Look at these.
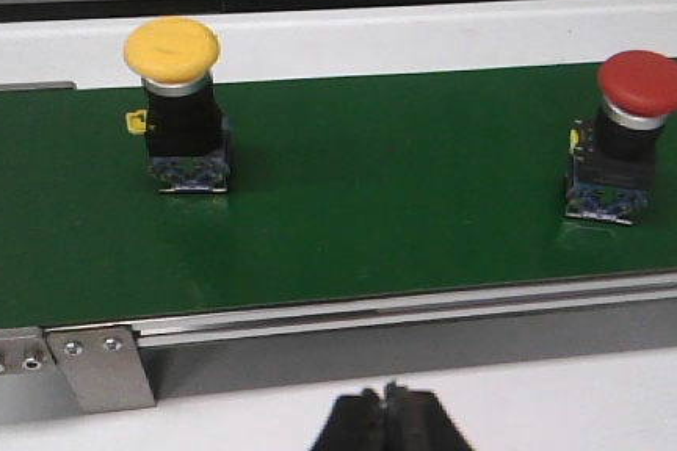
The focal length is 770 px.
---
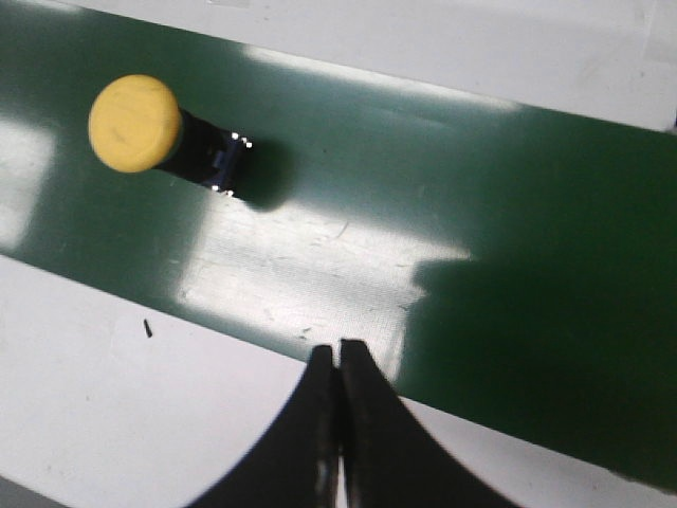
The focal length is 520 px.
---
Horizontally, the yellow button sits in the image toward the left.
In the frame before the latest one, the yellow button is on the left.
